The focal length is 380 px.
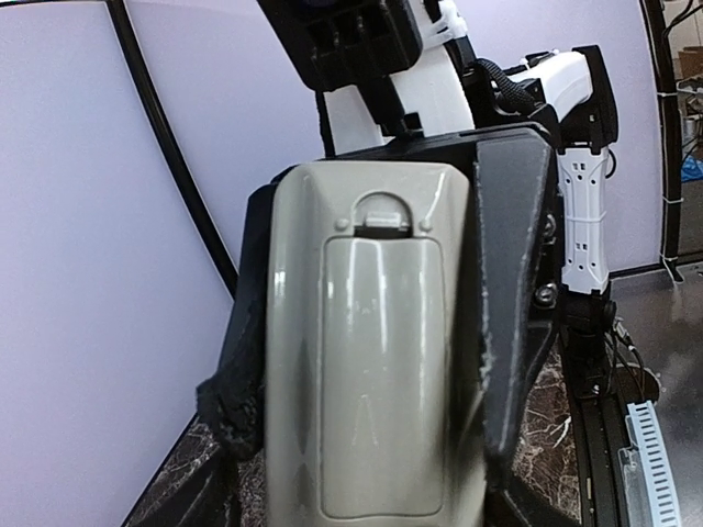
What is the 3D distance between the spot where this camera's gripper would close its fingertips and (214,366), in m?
0.836

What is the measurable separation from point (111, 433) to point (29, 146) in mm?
540

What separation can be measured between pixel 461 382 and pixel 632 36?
713 mm

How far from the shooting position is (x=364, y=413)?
6.6 cm

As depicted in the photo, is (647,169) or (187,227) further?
(187,227)

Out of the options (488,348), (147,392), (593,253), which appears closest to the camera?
(488,348)

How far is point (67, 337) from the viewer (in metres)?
0.524

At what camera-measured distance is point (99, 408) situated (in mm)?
548

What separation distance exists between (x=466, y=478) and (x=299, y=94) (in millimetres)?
713

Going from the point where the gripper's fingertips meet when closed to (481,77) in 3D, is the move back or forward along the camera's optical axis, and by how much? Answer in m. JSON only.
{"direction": "forward", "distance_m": 0.090}

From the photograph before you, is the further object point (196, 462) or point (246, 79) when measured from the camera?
point (246, 79)

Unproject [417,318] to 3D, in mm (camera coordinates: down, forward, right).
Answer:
(10, 71, 15)

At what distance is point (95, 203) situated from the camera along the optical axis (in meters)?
0.616

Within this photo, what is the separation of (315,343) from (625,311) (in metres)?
0.713

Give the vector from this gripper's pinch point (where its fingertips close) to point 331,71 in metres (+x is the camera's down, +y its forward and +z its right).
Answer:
(-0.109, 0.005, -0.006)

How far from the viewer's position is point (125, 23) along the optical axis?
650mm

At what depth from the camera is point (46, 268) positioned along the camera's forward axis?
507 millimetres

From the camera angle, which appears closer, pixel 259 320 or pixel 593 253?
pixel 259 320

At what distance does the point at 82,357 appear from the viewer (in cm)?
54.3

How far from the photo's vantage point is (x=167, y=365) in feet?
2.360

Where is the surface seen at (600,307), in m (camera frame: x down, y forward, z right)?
(0.058, 0.424, 0.347)

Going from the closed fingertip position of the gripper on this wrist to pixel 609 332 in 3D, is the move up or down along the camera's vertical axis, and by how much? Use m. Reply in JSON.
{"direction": "down", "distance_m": 0.043}

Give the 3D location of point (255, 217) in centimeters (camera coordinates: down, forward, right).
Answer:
(-1.4, 11.1, -2.6)

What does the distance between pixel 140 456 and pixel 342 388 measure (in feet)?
2.442

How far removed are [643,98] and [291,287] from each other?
2.393 ft

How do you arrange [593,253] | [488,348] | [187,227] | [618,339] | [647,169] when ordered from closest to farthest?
[488,348] < [593,253] < [618,339] < [647,169] < [187,227]

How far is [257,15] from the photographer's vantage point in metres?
0.600
